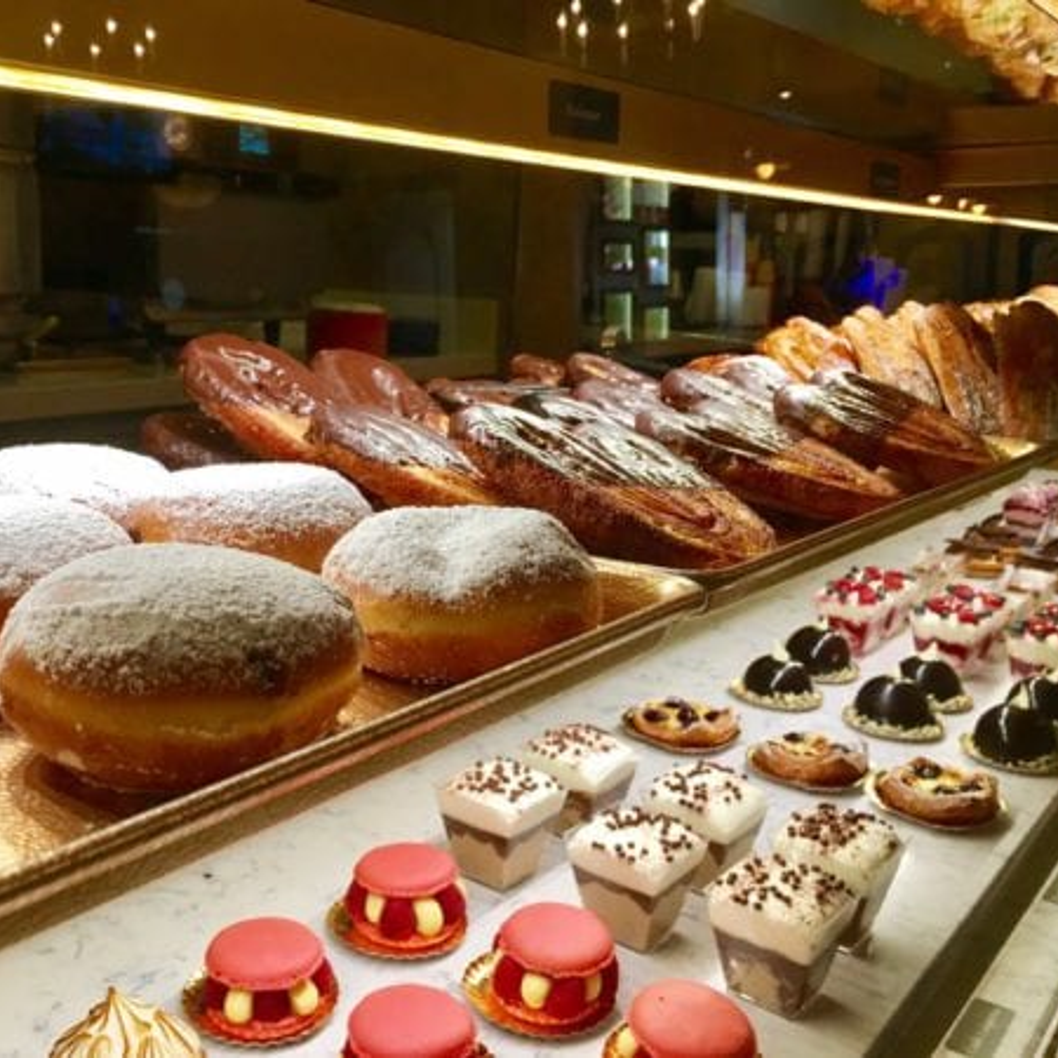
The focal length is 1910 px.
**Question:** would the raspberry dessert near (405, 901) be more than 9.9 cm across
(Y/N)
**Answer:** N

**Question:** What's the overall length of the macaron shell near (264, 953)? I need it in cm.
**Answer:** 4.1 cm

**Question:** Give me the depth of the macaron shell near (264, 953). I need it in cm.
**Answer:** 65.3 cm

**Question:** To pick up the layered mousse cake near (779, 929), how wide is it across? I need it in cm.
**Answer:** 4.7 cm

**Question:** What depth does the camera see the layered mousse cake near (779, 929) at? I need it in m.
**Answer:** 0.674 m

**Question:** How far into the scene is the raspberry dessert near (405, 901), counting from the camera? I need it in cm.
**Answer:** 69.4 cm

